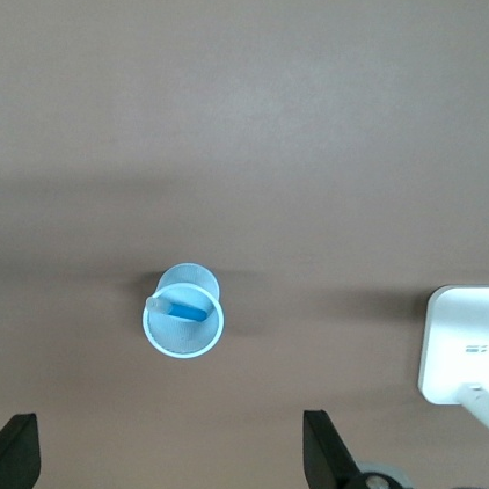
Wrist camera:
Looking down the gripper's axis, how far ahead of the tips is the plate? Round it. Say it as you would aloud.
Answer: can't see any plate
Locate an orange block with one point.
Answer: orange block not found
How far forward, along the gripper's axis, is the marker from the tips of the jaws? Round it. Say it as you would aloud.
Answer: forty-one centimetres
